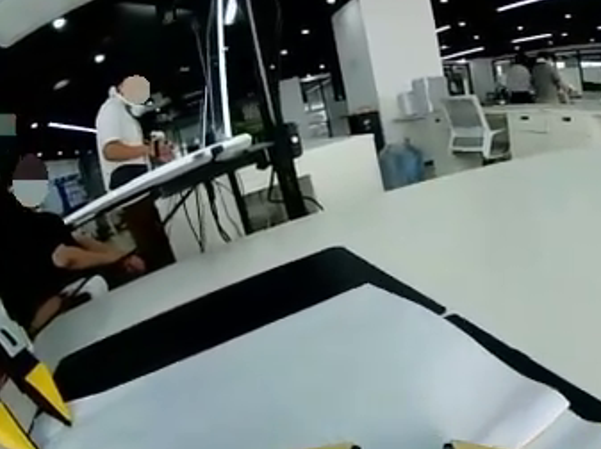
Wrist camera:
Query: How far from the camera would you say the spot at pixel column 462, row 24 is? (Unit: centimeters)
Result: 488.7 cm
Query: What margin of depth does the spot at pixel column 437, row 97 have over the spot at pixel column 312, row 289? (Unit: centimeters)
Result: 320.4 cm
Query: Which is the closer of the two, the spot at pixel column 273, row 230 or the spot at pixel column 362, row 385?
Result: The spot at pixel column 362, row 385
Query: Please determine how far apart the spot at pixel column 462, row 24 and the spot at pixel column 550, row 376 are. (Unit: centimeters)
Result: 617.5 cm
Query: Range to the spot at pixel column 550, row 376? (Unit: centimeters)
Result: 13.0 cm
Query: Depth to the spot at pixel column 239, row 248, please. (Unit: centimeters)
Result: 48.4 cm
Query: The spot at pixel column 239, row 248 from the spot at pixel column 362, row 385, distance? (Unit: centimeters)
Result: 34.4 cm
